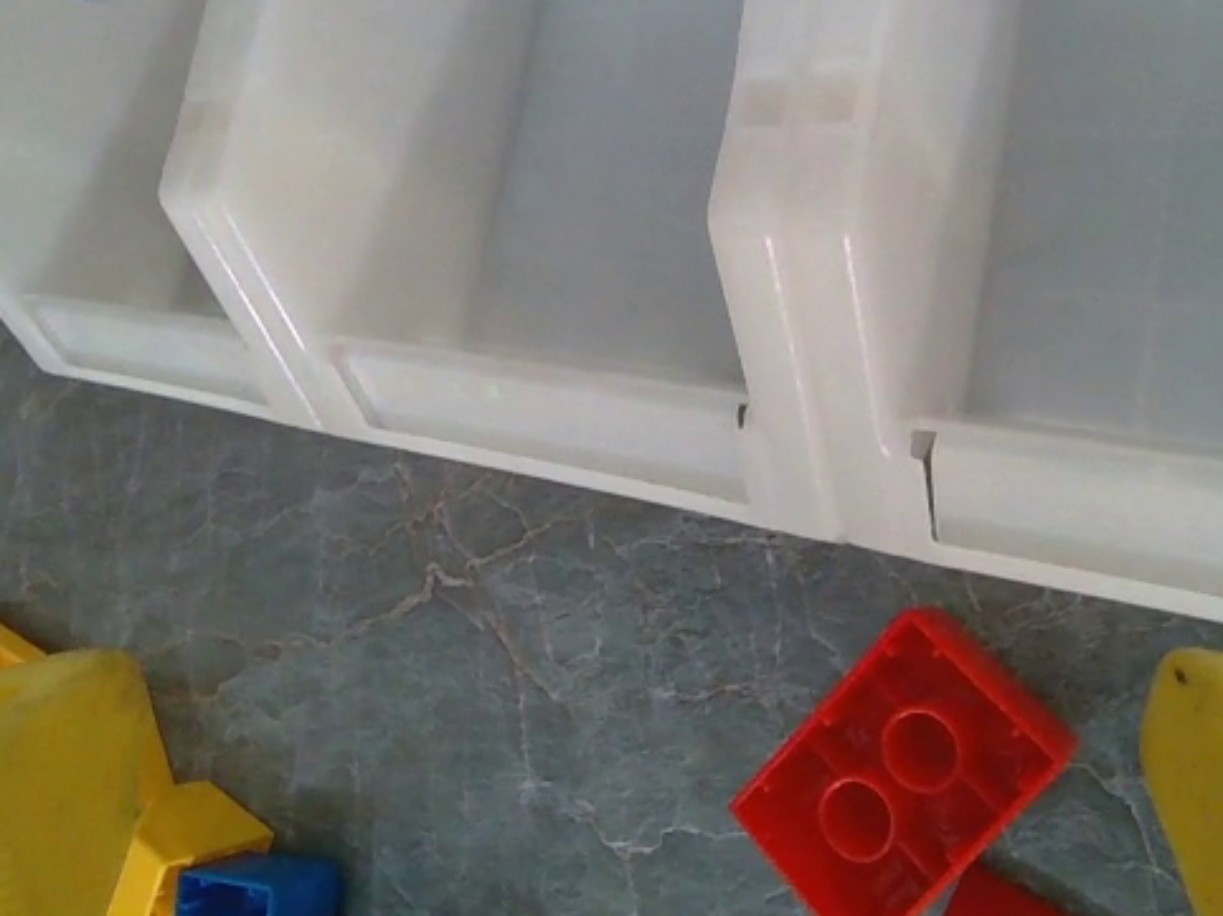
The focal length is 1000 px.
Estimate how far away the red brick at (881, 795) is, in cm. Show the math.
Actual size ≈ 4.9 cm
Endpoints: (795, 885), (1003, 670)
Size in the image = √((1003 − 795)² + (885 − 670)²) = 299 px
Depth = focal length × actual size ÷ size in the image = 1000 × 4.9 ÷ 299 = 16.4 cm
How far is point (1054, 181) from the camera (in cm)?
18.4
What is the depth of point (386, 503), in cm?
25.2
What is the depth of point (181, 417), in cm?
29.8
